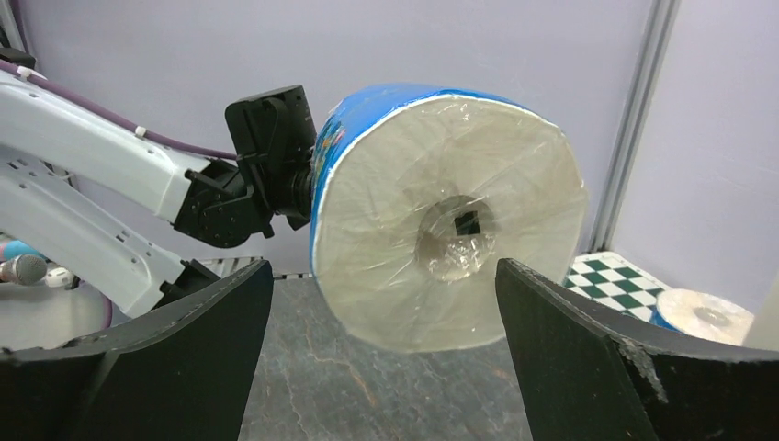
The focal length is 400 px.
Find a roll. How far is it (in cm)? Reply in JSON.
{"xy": [450, 192], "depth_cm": 14.0}
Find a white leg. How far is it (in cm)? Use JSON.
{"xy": [50, 216], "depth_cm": 35.4}
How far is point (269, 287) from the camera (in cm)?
14.5
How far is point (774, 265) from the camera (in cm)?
54.8
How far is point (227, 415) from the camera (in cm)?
10.7
